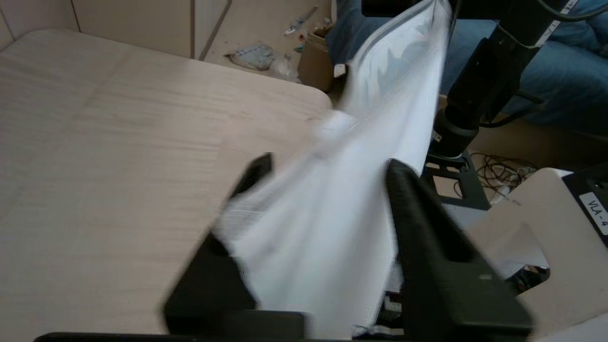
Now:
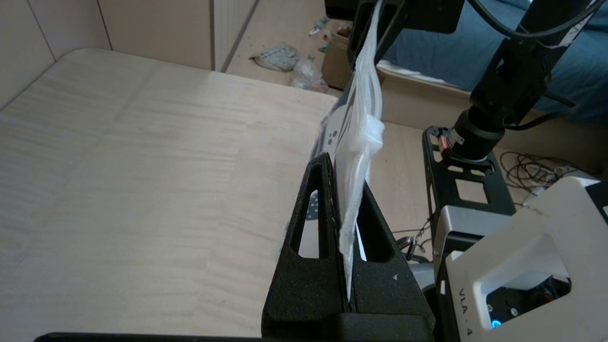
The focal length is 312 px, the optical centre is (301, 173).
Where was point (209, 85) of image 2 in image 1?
[188, 73]
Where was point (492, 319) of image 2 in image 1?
hidden
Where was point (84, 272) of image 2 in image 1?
[52, 268]
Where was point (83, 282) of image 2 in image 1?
[51, 280]
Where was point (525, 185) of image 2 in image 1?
[491, 184]
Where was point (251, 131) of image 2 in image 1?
[234, 121]
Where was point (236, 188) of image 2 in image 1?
[220, 179]
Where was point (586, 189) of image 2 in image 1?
[562, 179]
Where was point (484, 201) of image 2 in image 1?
[459, 197]
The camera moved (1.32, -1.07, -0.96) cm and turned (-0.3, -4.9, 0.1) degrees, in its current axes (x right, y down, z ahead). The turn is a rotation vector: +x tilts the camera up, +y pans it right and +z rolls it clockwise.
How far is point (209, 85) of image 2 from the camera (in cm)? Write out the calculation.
Match in image 1: (188, 73)
Lens distortion: small
Corrected for the turn = (188, 73) rotated by (0.3, 4.9, -0.1) degrees = (217, 74)
Disparity in y = 74 - 85 = -11 px
Pixels from centre = 74 - 173 = -99 px
Depth = (focal length · move down - pixels from centre · move ahead) / disparity = (312 · (-1.07) - (-99) · (-0.96)) / (-11) = (-333.84 - 95.04) / (-11) = -428.88 / (-11) = 39.0 cm
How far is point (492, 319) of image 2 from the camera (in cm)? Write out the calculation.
Match in image 1: hidden, so can't triangulate
Estimated depth ≈ 43.7 cm
